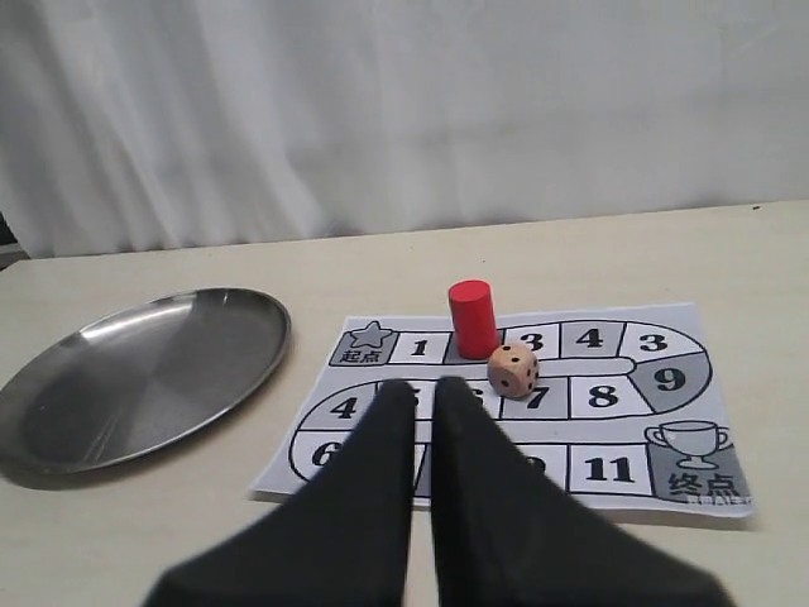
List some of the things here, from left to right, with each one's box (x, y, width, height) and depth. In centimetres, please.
silver metal tray: [0, 288, 291, 186], 55.4 cm
white board game mat: [253, 304, 500, 213], 41.1 cm
red cylinder: [449, 279, 50, 80], 47.1 cm
wooden dice: [488, 343, 50, 55], 43.1 cm

